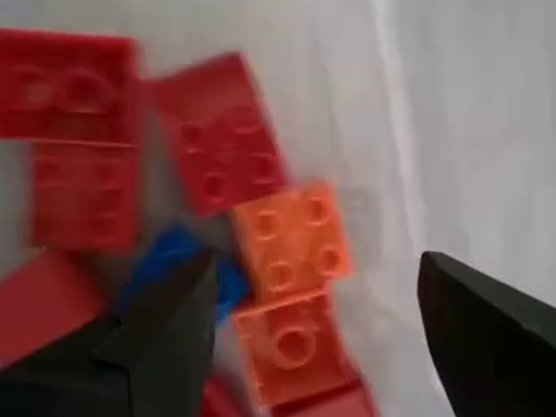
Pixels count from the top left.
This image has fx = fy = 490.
<question>Between the orange two-by-two brick at (x=291, y=240) and the spot at pixel (x=524, y=247), what's the distance?
(A) 28 mm
(B) 51 mm
(C) 15 mm
(D) 93 mm</question>
<answer>D</answer>
<question>Can you see whether the spot at pixel (x=424, y=399) or the orange two-by-two brick at (x=291, y=240) is farther from the camera?
(A) the spot at pixel (x=424, y=399)
(B) the orange two-by-two brick at (x=291, y=240)</question>
<answer>A</answer>
<question>What's the depth of the spot at pixel (x=334, y=106) in this frame?
(A) 342 mm
(B) 1352 mm
(C) 680 mm
(D) 172 mm</question>
<answer>D</answer>
<question>Can you measure the spot at pixel (x=520, y=194) to the spot at pixel (x=424, y=399)?
(A) 138 mm
(B) 50 mm
(C) 83 mm
(D) 228 mm</question>
<answer>C</answer>
<question>What's the range from the camera to the spot at pixel (x=520, y=194)?
(A) 368 mm
(B) 182 mm</question>
<answer>B</answer>
<question>What's the range from the camera to the spot at pixel (x=26, y=317)?
(A) 76 mm
(B) 140 mm</question>
<answer>B</answer>
<question>Given 51 mm, is the spot at pixel (x=153, y=293) nearer the camera than that?
(A) No
(B) Yes</question>
<answer>A</answer>
